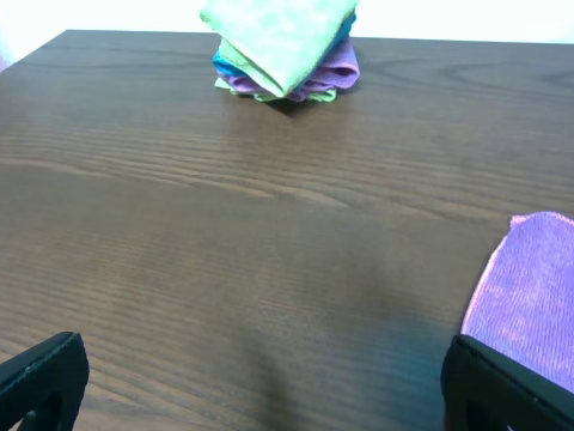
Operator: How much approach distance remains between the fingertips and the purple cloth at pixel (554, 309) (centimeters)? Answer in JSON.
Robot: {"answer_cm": 12.1}
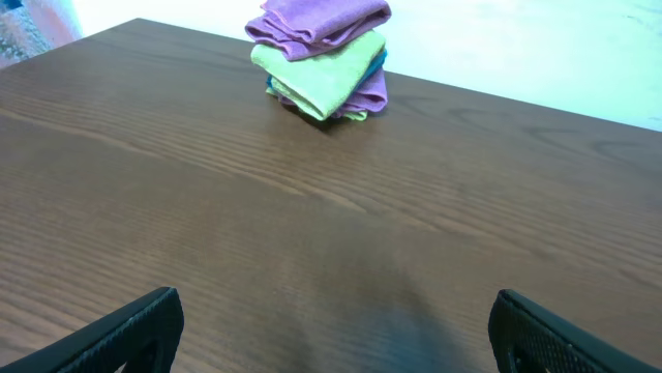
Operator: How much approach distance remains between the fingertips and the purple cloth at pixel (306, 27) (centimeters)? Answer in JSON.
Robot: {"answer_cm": 32.9}
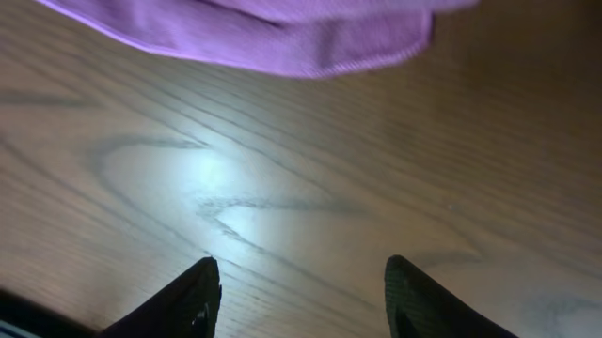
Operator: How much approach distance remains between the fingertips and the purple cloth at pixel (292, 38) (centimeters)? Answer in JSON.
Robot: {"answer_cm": 9.4}
